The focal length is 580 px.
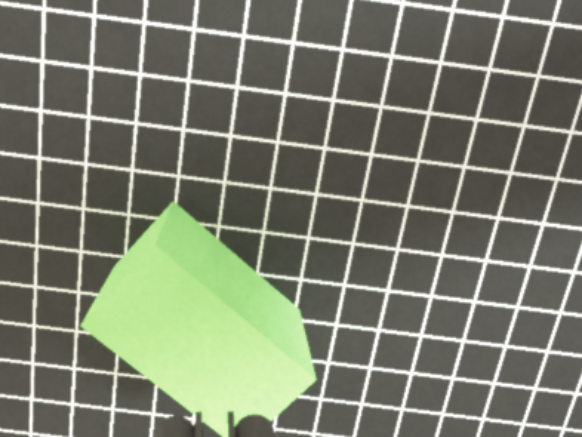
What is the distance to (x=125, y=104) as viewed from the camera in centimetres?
22.9

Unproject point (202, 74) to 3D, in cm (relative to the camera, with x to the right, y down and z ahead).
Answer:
(-3.5, -5.6, 22.9)

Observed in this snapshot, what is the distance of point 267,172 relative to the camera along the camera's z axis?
0.792 ft

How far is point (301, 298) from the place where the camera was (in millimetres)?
258

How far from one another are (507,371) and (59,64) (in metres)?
0.235

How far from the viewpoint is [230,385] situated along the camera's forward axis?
0.202 metres

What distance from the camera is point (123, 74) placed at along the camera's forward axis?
22.6 cm

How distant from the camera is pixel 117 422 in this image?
267 millimetres

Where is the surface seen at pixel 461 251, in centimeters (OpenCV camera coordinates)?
(7.2, 1.4, 25.8)

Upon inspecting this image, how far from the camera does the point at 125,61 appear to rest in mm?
224

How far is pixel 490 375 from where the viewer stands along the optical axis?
0.907 ft
